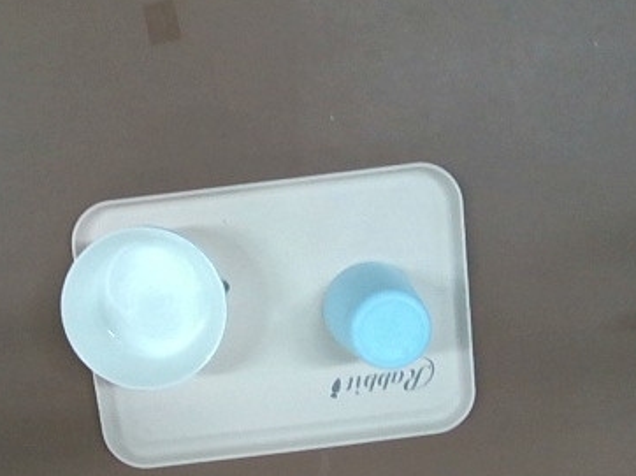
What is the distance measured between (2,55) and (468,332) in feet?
1.392

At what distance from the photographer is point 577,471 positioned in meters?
0.589

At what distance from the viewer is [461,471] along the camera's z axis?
0.577 metres

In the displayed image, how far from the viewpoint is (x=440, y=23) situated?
0.541 metres

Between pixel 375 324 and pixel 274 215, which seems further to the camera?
pixel 274 215

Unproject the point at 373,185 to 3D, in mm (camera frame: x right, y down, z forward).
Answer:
(42, -40, 545)

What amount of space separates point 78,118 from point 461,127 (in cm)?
29.6

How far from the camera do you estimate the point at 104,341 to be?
1.645 ft

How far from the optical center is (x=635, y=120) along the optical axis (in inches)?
22.35

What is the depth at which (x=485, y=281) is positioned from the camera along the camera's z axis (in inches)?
22.25

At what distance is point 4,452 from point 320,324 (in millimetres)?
284

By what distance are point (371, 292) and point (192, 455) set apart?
0.215 meters

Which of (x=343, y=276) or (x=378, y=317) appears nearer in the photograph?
(x=378, y=317)

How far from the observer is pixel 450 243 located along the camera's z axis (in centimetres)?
55.7

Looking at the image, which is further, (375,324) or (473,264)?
(473,264)

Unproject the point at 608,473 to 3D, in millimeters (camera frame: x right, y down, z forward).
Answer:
(246, 201, 593)

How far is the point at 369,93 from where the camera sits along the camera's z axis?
21.24 inches

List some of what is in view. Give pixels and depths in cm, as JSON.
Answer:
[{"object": "tray", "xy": [278, 399], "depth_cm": 55.2}]
